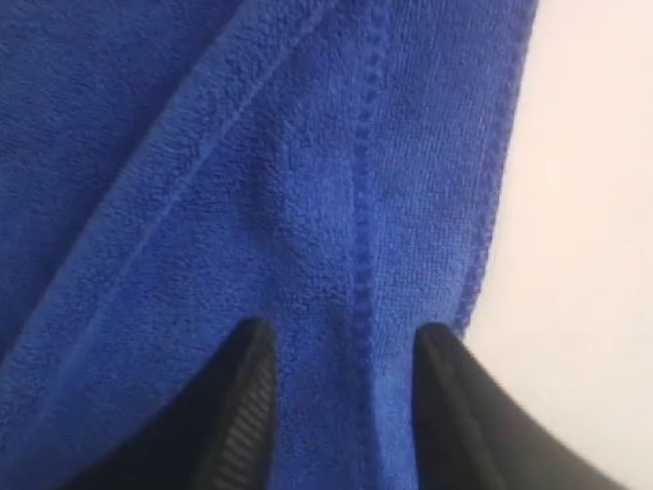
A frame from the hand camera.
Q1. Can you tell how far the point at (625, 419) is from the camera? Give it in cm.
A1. It's about 18.4 cm away.

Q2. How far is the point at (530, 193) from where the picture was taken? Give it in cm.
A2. Close to 17.4 cm.

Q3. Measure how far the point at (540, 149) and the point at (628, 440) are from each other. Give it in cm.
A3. I'd say 8.3 cm.

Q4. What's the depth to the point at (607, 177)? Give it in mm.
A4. About 173 mm.

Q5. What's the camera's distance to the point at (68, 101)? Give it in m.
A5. I'd estimate 0.161 m.

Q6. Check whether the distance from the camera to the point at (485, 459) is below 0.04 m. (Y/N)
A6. N.

